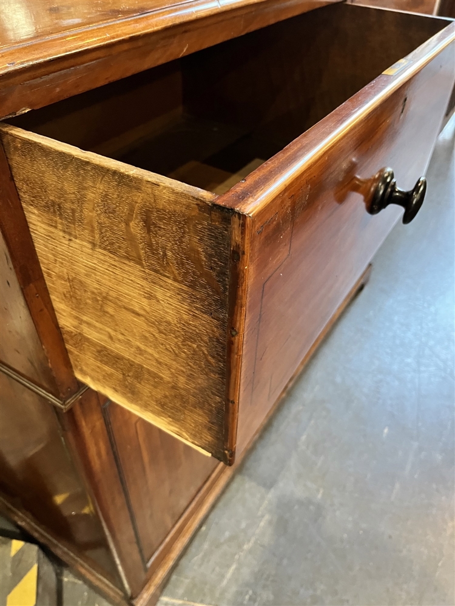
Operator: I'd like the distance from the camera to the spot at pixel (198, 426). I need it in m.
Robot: Its depth is about 0.57 metres.
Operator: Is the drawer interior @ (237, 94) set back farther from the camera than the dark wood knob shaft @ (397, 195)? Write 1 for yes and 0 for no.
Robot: 1
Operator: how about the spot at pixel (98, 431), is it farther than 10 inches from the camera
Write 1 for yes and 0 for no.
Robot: 1
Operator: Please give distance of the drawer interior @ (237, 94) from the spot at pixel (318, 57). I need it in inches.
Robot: Around 5 inches.
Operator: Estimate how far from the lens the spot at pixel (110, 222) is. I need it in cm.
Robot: Around 51 centimetres.
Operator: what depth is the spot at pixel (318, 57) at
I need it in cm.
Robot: I'd estimate 85 centimetres.
